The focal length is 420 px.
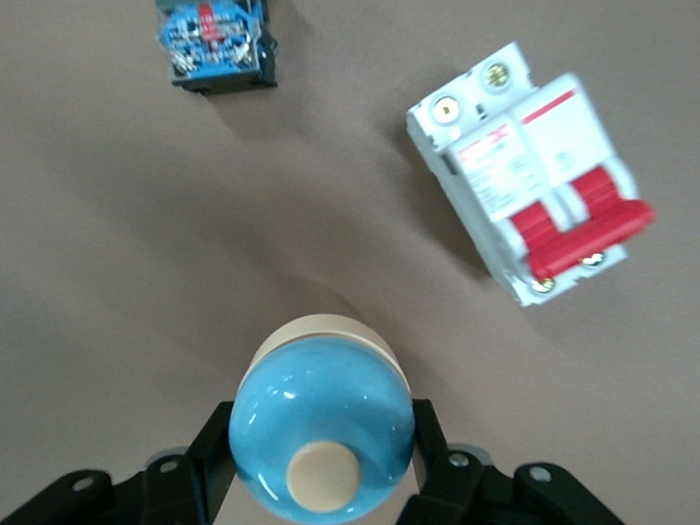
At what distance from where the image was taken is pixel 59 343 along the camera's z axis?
201 mm

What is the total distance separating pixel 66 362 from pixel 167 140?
0.120m

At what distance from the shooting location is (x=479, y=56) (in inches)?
6.45

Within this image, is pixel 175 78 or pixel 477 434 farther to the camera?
pixel 477 434

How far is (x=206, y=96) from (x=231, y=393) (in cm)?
13.3

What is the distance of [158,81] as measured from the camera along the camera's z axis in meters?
0.173

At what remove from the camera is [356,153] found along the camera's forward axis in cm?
17.4

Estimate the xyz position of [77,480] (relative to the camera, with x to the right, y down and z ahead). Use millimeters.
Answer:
(-67, 53, 103)

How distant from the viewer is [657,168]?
0.167 m

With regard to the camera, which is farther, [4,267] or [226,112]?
[4,267]

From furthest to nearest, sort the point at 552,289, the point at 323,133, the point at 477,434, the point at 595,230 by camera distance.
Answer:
the point at 477,434, the point at 323,133, the point at 552,289, the point at 595,230

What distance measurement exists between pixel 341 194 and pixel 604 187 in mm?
99

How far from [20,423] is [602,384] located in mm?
281

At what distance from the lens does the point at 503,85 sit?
4.97 inches

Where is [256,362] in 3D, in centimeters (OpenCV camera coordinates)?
(-3.3, 3.3, 14.4)

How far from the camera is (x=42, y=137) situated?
181mm

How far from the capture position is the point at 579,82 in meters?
0.163

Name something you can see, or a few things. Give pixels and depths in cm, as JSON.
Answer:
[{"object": "breaker", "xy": [525, 185], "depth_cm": 11.0}, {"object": "blue switch block", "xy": [212, 45], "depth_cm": 14.3}]
